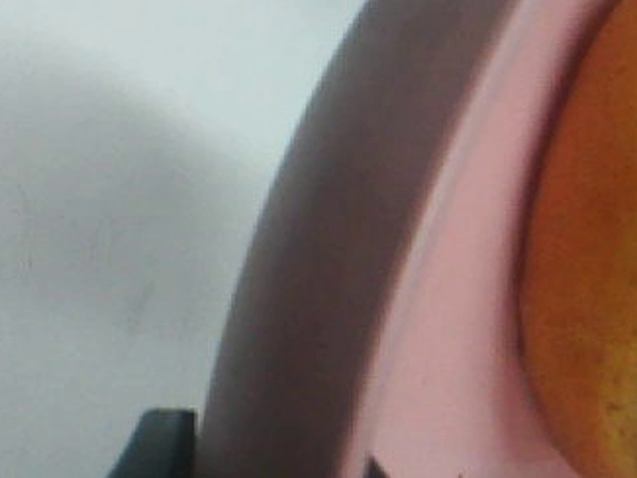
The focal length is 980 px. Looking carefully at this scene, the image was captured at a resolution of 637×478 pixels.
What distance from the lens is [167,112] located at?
0.340m

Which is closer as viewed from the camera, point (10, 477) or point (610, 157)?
point (610, 157)

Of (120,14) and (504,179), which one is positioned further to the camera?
(120,14)

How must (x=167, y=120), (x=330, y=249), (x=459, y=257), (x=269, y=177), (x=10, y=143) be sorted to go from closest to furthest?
(x=330, y=249), (x=459, y=257), (x=10, y=143), (x=167, y=120), (x=269, y=177)

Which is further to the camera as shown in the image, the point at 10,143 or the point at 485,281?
the point at 10,143

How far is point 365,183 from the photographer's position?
8.2cm

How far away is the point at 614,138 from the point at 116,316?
22.2cm

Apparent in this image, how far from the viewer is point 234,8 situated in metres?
0.356

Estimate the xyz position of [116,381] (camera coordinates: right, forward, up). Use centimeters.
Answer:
(-7.2, 34.4, -5.1)

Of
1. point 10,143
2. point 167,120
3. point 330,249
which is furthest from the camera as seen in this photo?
point 167,120

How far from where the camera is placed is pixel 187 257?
36.1cm

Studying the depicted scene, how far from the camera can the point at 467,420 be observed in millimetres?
154

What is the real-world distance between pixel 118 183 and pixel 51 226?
0.099ft

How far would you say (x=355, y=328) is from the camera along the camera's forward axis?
78mm

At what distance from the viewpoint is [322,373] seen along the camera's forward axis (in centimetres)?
8.0

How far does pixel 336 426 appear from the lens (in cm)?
7.9

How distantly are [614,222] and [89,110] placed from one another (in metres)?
0.202

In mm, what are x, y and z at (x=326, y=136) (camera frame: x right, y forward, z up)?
(1, 89, 9)

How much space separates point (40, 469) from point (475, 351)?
214mm

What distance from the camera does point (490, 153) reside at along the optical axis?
0.152 m

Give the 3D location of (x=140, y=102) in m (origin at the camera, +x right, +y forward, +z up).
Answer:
(-0.061, 0.328, 0.046)

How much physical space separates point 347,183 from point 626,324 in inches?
3.18

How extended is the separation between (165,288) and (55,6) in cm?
11.1
